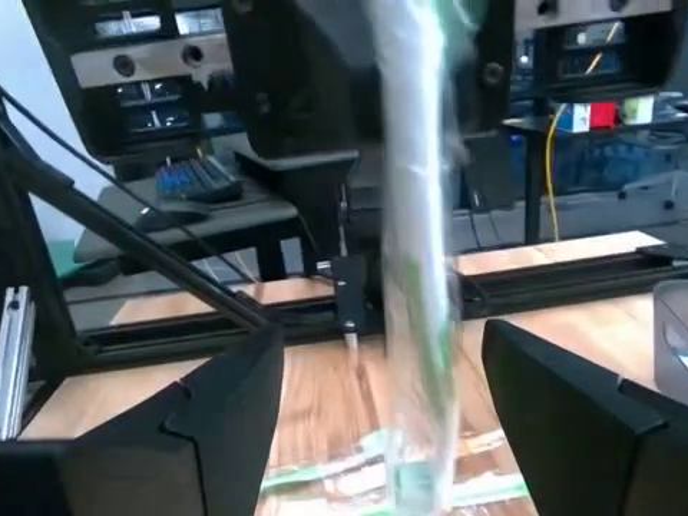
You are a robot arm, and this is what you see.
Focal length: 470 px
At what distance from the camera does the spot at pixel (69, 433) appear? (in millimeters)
403mm
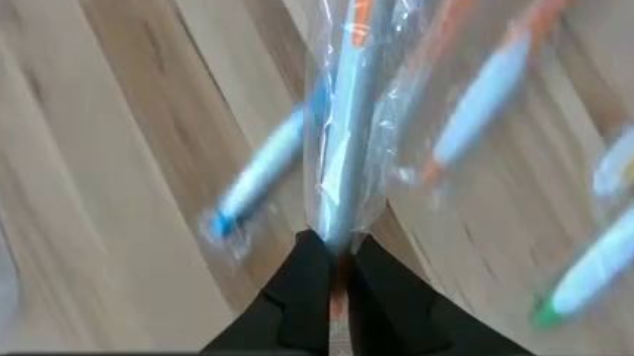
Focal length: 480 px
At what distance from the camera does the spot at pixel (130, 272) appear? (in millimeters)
224mm
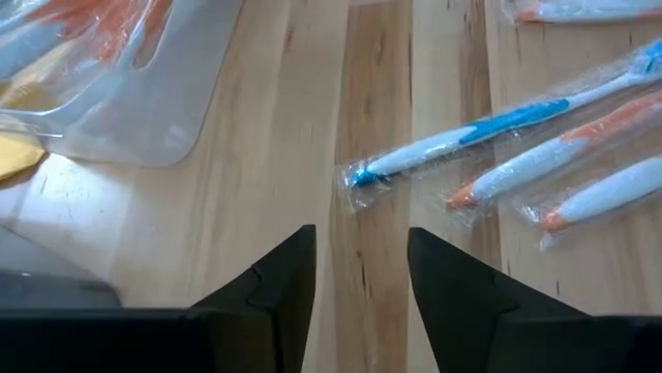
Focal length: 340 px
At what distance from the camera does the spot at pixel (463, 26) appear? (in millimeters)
208mm
